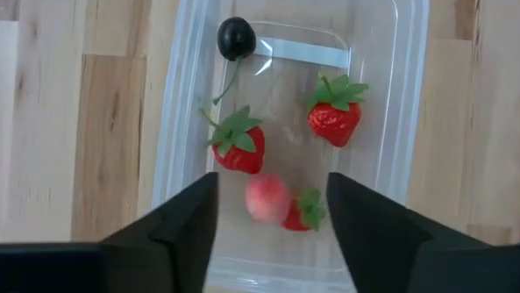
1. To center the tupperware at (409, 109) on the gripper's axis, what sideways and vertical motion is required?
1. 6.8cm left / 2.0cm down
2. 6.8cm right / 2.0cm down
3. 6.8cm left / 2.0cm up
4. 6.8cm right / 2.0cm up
4. 6.8cm right / 2.0cm up
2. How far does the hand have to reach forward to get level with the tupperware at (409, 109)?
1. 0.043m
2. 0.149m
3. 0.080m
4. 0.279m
1. 0.043m
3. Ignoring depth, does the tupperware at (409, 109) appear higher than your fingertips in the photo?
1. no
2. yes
2. yes
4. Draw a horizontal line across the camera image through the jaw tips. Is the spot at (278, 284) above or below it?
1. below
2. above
1. below
